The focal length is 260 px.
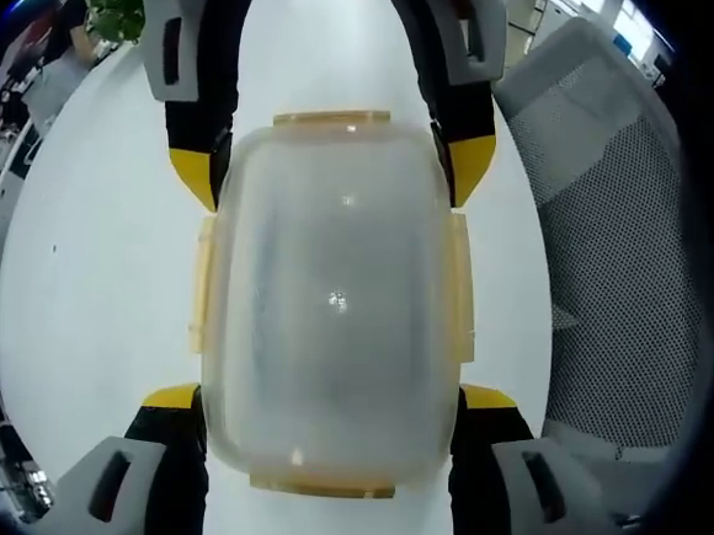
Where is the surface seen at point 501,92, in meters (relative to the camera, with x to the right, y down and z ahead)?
(0.173, -0.201, 0.218)

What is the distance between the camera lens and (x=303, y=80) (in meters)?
0.222

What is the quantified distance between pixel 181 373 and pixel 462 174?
0.230 m

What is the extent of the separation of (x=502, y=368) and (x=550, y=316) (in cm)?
6.2

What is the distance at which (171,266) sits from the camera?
0.576ft

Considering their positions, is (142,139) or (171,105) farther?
(142,139)

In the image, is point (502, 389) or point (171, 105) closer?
point (171, 105)

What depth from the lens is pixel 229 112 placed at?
3.76 inches

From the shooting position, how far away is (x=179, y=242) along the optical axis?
0.591 ft

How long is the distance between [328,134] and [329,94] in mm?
105

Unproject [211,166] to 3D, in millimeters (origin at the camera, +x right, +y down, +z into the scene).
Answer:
(-72, -51, 109)

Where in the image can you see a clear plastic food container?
(330,300)

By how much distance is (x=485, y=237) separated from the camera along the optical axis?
181 mm

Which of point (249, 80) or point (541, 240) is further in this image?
point (249, 80)

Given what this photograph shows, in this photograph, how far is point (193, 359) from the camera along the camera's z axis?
159 mm

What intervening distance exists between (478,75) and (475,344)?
0.524ft

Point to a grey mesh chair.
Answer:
[625,276]

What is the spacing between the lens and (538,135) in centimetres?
20.3

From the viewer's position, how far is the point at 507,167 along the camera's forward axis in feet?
0.647

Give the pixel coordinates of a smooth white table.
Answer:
(90, 288)
